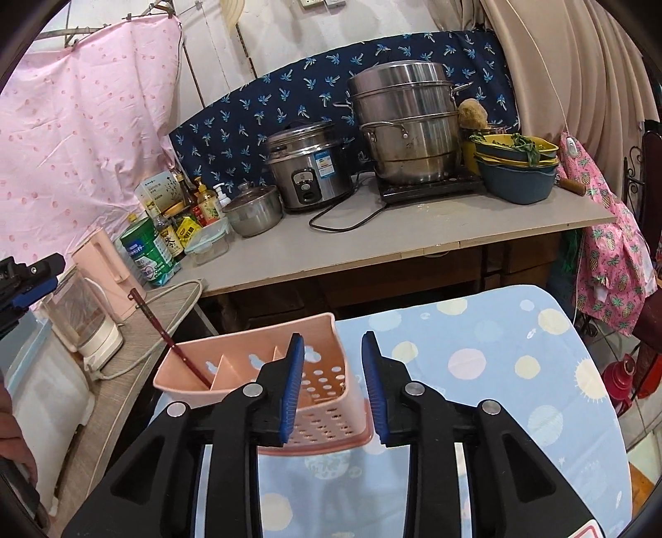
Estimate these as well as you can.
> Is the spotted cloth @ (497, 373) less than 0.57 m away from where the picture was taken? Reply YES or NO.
YES.
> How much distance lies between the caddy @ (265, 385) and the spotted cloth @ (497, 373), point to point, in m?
0.278 m.
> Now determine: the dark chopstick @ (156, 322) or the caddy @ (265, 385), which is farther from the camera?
The dark chopstick.
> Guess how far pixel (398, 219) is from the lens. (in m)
0.566 m.
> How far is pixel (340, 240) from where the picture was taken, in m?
0.558 m.
